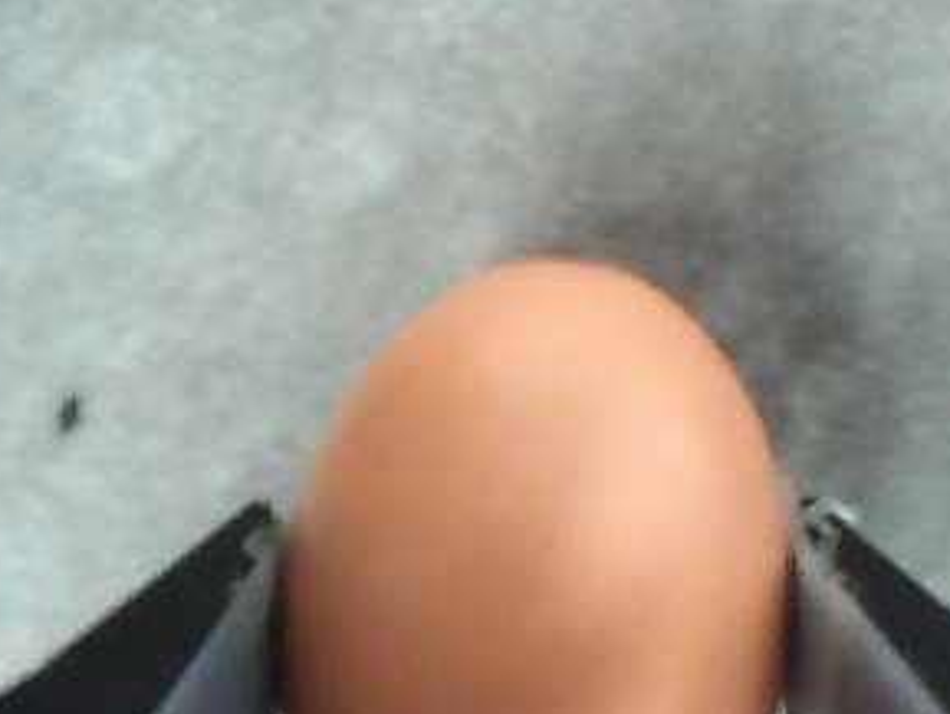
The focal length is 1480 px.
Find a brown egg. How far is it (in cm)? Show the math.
Pixel: (537, 557)
Opposite edges: (284, 613), (783, 613)
Size in pixels = 783 - 284 = 499 px
Actual size ≈ 3.9 cm
Distance from the camera = focal length * actual size / size in pixels = 1480 * 3.9 / 499 = 11.6 cm
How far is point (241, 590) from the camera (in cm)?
10.9
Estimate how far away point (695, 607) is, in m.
0.109
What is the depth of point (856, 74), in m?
0.145
